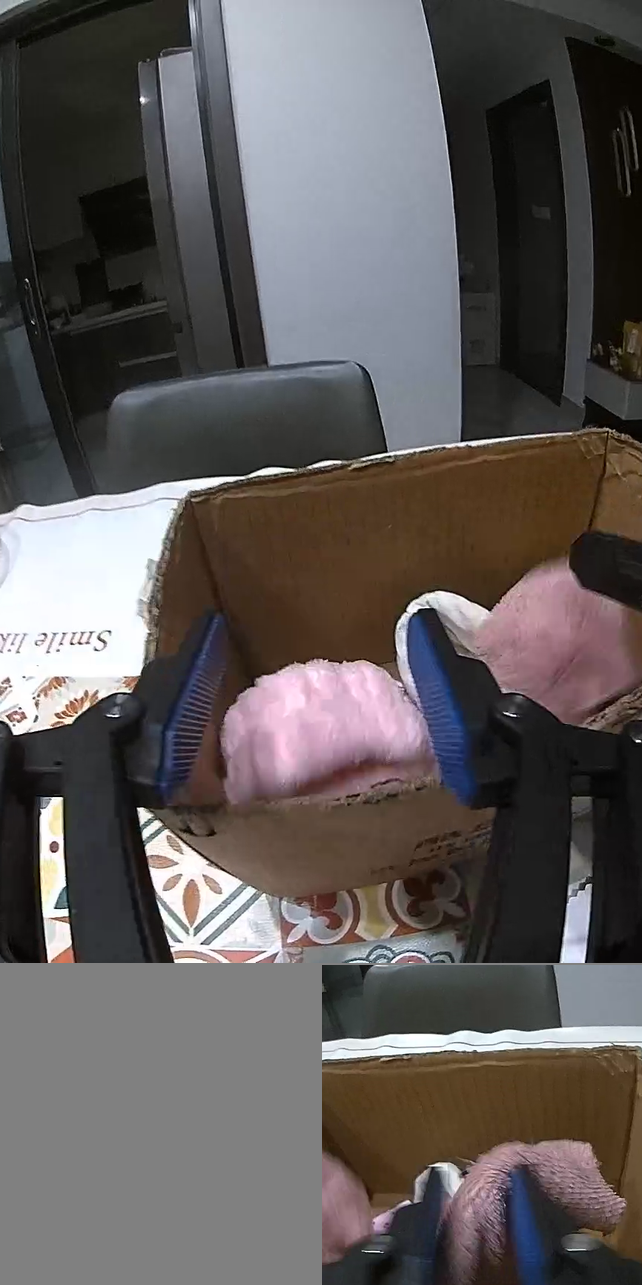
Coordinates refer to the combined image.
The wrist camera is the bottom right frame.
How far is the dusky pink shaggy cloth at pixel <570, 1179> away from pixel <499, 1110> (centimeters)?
9.0 cm
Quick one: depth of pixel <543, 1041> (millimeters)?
478 mm
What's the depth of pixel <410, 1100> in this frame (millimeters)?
219 mm
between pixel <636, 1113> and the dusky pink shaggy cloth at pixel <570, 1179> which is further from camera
pixel <636, 1113>
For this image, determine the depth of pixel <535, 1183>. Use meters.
0.111 m
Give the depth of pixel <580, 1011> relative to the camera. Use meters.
1.291 m
